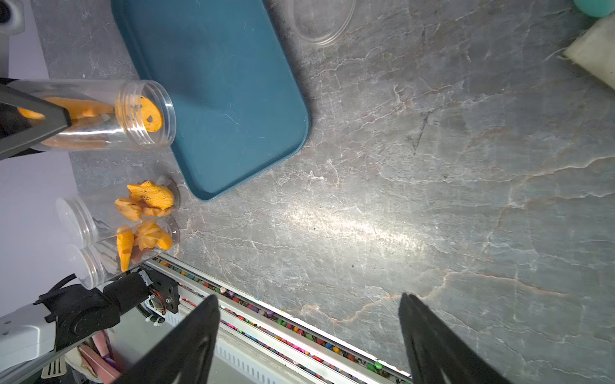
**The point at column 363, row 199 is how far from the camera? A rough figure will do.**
0.22m.

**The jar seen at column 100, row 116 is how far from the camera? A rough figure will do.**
0.20m.

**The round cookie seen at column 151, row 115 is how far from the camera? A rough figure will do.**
0.21m.

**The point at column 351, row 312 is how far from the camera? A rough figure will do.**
0.26m.

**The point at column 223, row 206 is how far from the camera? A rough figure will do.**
0.32m.

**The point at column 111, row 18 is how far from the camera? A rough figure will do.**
0.33m.

